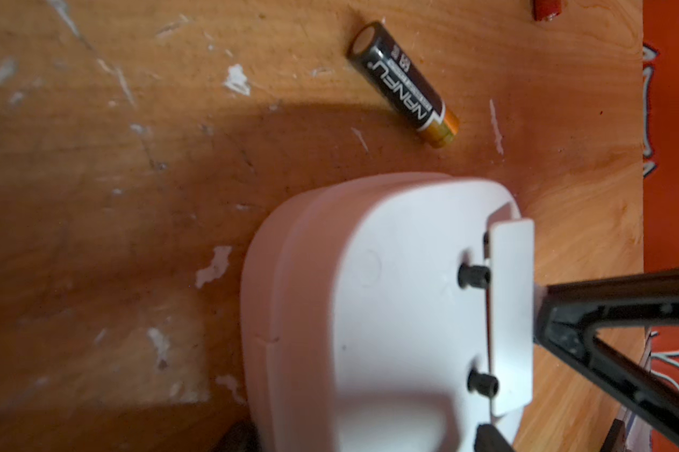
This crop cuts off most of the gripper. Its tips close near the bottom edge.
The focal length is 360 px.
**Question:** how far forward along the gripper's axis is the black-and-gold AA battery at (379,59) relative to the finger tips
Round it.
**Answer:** 6 cm ahead.

